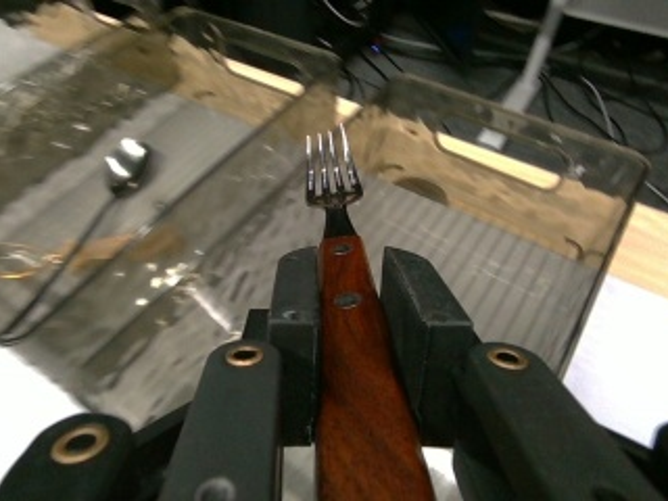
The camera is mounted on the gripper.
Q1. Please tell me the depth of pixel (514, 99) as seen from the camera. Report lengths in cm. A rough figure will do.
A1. 149 cm

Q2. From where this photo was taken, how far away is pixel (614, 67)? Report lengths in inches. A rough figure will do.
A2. 63 in

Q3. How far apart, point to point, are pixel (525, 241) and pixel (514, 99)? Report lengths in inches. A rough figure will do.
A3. 53 in

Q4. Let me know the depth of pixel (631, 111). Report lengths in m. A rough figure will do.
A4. 1.48 m

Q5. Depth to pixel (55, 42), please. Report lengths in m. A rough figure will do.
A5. 0.45 m

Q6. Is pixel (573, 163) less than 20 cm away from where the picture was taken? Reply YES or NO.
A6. NO

